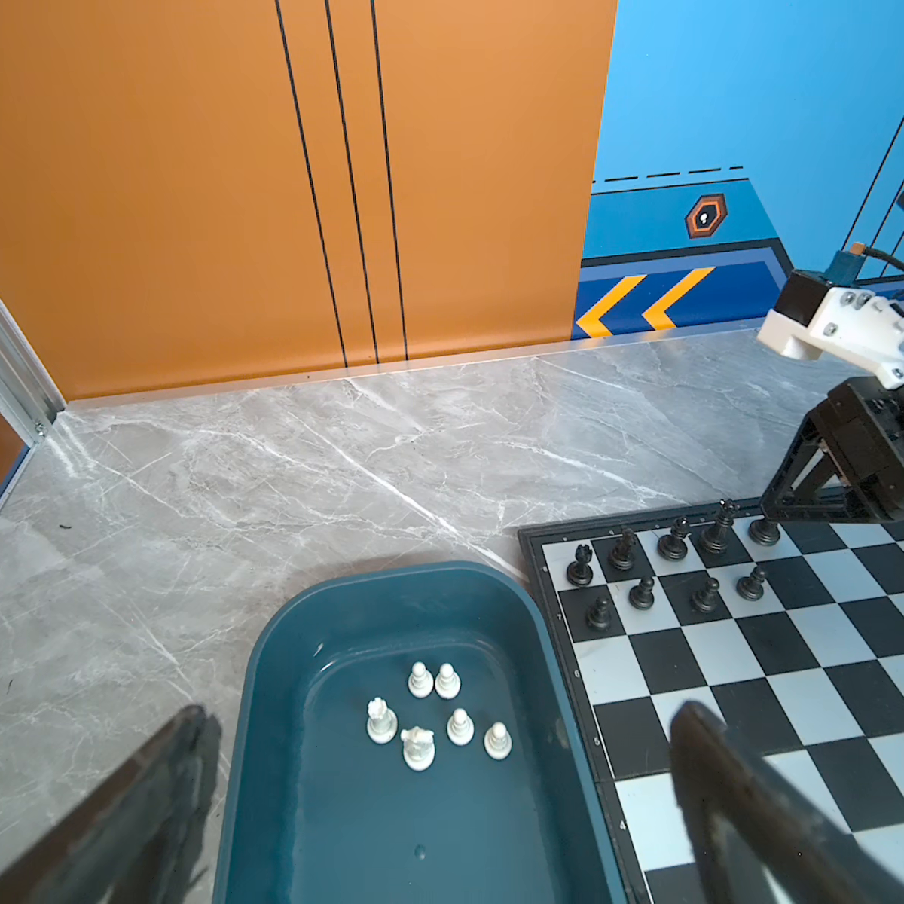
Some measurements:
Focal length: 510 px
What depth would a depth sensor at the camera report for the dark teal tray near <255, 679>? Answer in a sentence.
The dark teal tray near <255, 679> appears at a camera distance of 10.6 in.

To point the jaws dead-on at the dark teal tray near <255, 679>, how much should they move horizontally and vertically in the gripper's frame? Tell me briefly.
The gripper should go 3.8 in left and 5.4 in down.

